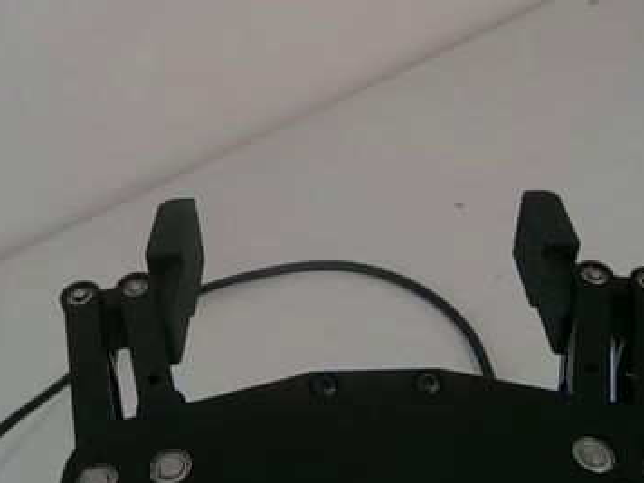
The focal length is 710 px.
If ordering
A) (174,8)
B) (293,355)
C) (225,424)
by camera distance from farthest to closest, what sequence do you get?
(174,8) → (293,355) → (225,424)

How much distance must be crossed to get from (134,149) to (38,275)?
10.5 cm

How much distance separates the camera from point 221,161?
0.529m

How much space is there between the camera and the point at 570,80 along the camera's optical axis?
0.537 m

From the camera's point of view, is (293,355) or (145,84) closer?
(293,355)

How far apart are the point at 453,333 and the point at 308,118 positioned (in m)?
0.245

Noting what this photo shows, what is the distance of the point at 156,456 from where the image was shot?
0.115 metres

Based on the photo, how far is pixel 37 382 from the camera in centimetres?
41.0

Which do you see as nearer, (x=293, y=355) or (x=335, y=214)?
(x=293, y=355)

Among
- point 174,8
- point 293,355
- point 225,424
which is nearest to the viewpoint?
point 225,424

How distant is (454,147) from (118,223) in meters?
0.242

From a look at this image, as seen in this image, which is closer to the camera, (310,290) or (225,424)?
(225,424)

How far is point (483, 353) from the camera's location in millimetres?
349

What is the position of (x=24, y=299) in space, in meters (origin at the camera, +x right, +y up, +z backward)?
(-0.191, -0.036, -0.464)

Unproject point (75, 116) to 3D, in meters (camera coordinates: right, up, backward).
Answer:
(-0.160, 0.081, -0.458)

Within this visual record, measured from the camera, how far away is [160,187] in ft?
1.719

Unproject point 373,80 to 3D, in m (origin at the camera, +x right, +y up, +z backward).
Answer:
(0.042, 0.131, -0.570)

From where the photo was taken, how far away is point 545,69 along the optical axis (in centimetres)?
55.6

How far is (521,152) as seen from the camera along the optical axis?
475mm

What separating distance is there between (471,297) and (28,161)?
29.2cm

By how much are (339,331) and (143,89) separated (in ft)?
0.696

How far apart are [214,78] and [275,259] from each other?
5.58 inches

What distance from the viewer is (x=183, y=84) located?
48.2 cm
